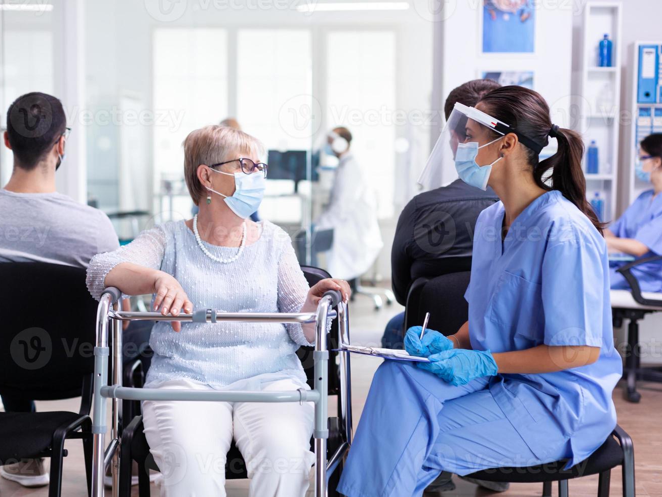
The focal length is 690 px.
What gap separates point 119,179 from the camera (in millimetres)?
4583

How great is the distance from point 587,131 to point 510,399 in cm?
310

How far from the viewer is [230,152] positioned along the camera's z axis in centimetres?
184

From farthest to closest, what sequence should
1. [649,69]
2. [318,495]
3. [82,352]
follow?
[649,69] > [82,352] > [318,495]

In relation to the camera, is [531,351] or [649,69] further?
[649,69]

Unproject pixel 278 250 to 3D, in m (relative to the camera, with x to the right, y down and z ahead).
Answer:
(-0.14, 0.00, 1.87)

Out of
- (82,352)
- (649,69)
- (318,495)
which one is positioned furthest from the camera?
(649,69)

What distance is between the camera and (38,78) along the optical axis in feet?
13.2

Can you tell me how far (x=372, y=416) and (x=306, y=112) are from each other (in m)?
3.25

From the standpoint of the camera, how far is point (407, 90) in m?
4.45

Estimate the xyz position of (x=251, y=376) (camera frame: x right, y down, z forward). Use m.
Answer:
(-0.20, 0.32, 1.72)

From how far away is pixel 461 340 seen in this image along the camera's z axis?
1.77m

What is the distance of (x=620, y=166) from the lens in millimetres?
4321

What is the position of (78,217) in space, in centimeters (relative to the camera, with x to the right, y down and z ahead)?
(-79, -10, 216)

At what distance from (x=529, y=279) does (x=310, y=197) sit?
10.1 feet

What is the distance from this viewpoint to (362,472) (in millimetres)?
1447

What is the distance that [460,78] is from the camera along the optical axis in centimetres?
412

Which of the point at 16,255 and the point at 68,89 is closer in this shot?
the point at 16,255

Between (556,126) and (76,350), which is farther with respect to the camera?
(76,350)

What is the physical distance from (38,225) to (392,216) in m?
2.85

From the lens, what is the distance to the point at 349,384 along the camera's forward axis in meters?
1.69

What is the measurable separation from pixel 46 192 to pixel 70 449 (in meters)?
1.11

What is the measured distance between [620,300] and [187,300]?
2.62 meters
